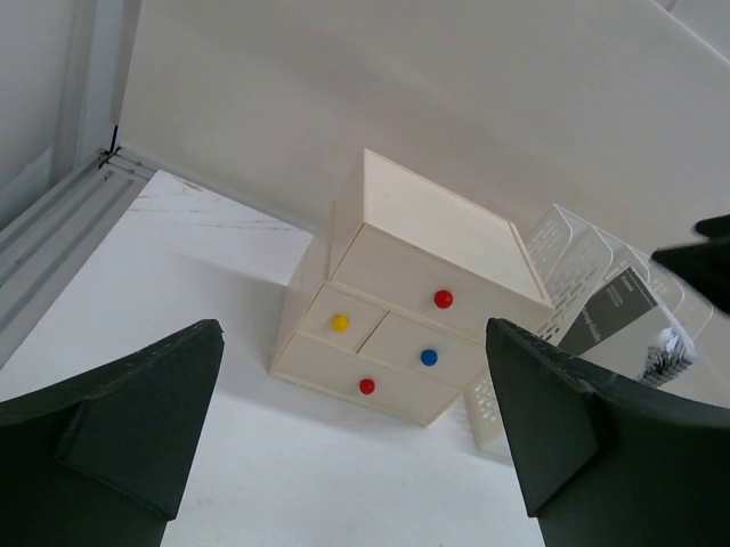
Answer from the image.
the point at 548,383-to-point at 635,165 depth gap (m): 0.645
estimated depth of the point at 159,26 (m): 0.612
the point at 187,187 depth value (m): 0.710
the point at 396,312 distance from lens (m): 0.464
